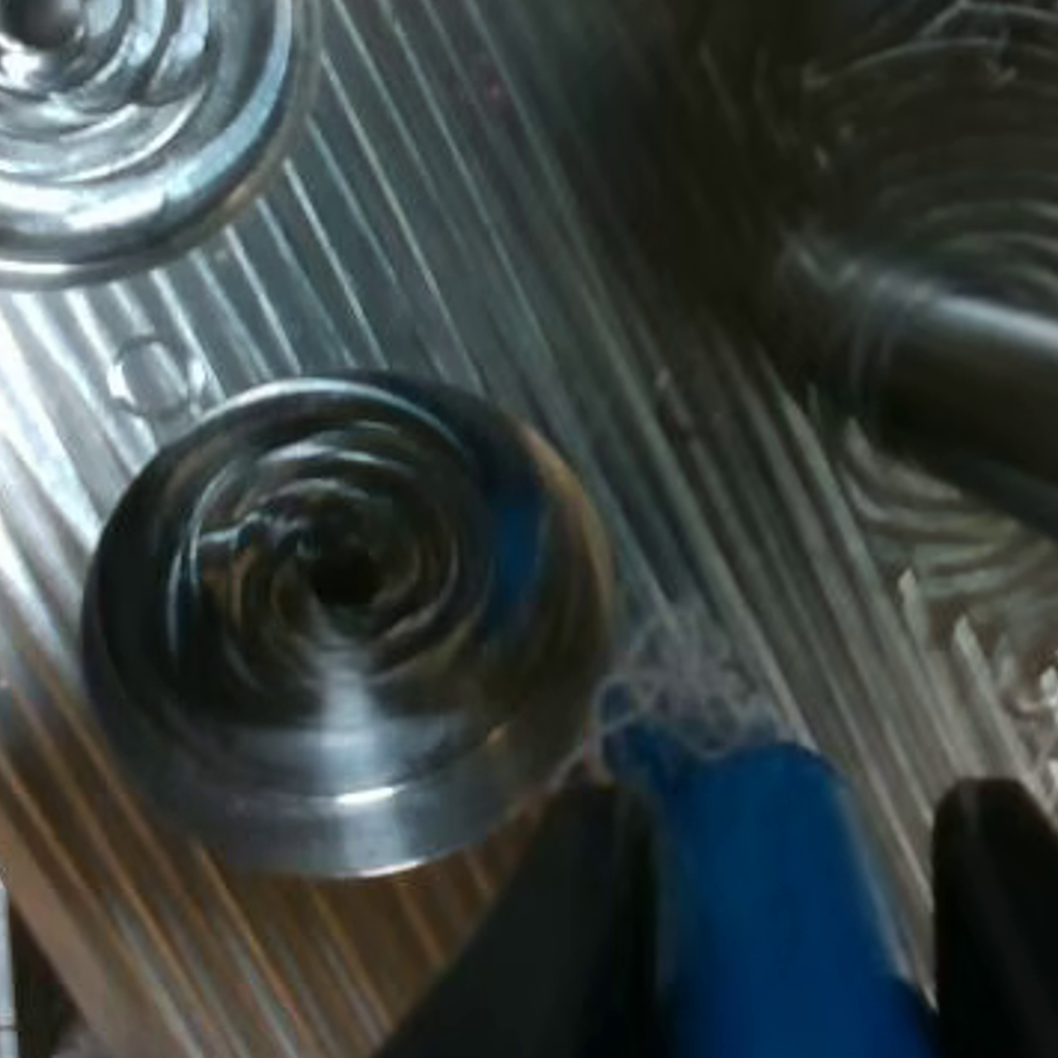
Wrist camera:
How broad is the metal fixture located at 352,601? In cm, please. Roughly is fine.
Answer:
4 centimetres wide.
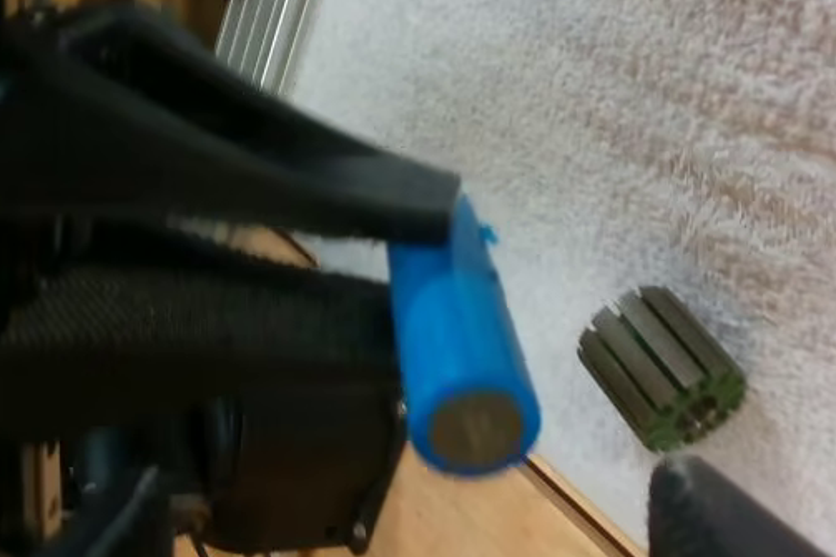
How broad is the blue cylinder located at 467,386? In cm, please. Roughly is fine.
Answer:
2 centimetres wide.
